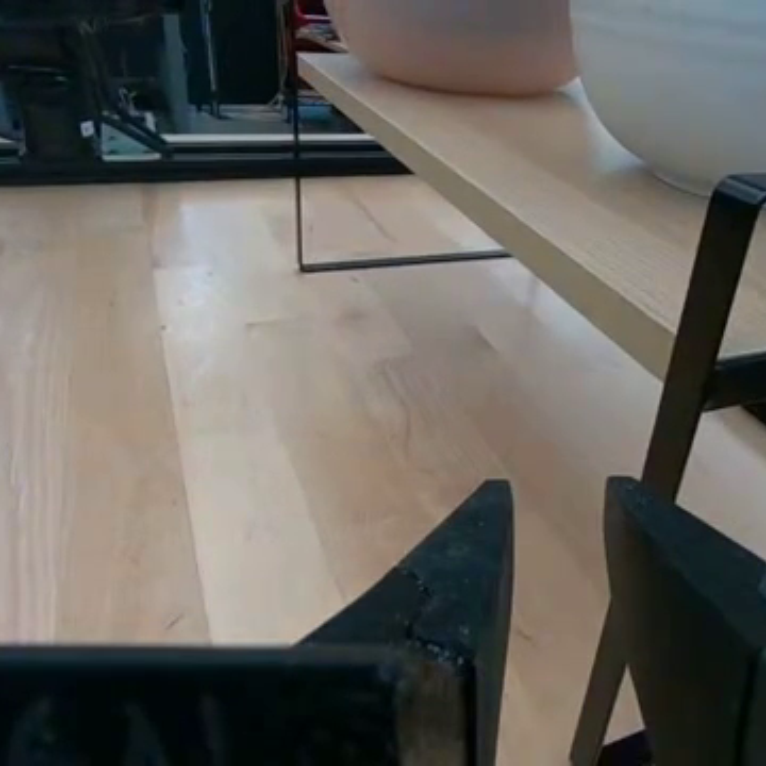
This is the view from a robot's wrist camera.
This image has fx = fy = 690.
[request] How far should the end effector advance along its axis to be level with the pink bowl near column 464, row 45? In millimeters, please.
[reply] 263 mm.
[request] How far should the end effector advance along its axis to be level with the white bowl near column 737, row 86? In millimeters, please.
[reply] 116 mm.
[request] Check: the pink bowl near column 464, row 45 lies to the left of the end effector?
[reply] Yep.
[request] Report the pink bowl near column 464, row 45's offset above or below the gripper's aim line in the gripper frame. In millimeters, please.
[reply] Up 93 mm.
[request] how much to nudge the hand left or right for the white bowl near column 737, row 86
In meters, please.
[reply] Right 0.060 m.
